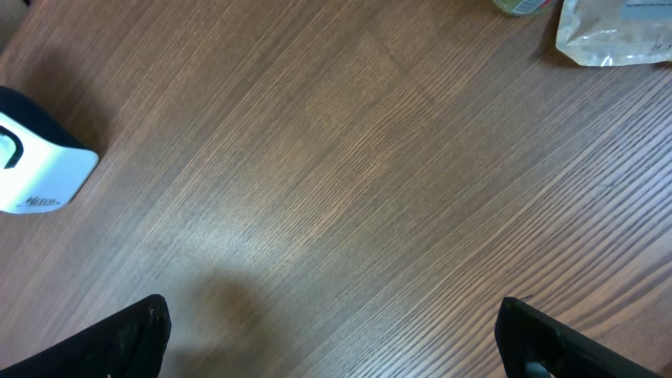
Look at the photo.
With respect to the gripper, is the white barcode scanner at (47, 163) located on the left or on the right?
In this image, the white barcode scanner at (47, 163) sits on the gripper's left.

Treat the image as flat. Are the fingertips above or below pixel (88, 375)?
The fingertips appear above pixel (88, 375) in the image.

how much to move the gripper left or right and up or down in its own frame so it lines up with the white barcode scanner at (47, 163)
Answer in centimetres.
In the tool frame, pointing the fingers straight at the white barcode scanner at (47, 163) calls for a shift of 26.7 centimetres left and 3.8 centimetres down.

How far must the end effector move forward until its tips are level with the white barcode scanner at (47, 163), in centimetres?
Depth-wise, along the approach, the white barcode scanner at (47, 163) lies in front of the fingers by 22.1 centimetres.

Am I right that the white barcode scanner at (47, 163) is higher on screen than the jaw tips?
Yes.

